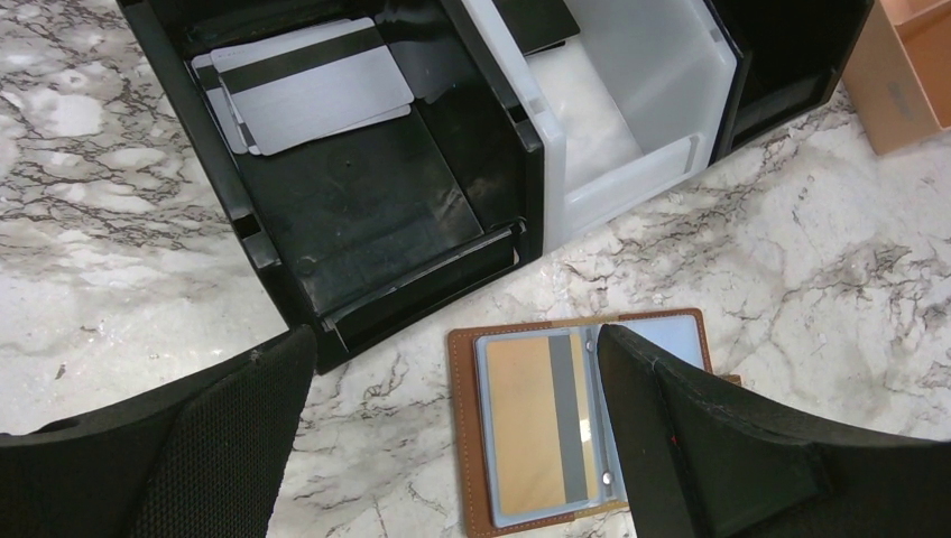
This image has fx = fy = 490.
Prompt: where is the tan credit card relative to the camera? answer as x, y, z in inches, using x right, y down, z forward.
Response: [1.3, 3.9, 9.7]

